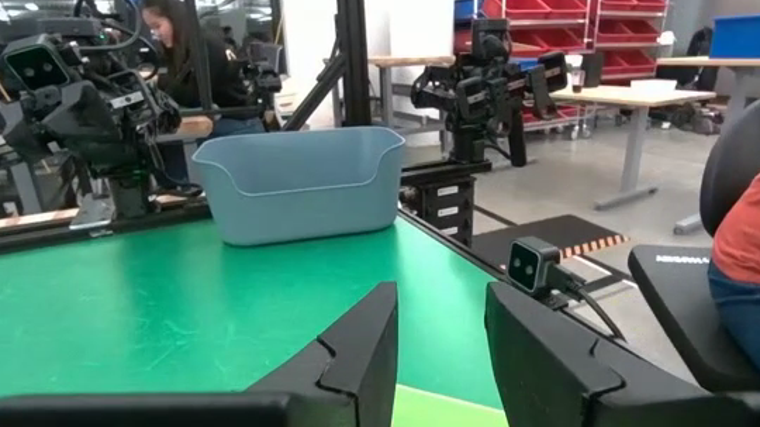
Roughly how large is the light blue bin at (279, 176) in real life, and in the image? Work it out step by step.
True size ≈ 24.4 cm
Edges: (205, 192), (399, 179)
Apparent size = √((399 − 205)² + (192 − 179)²) = 194 px
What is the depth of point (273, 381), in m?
0.061
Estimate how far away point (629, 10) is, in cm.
478.4
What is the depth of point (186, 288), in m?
0.496
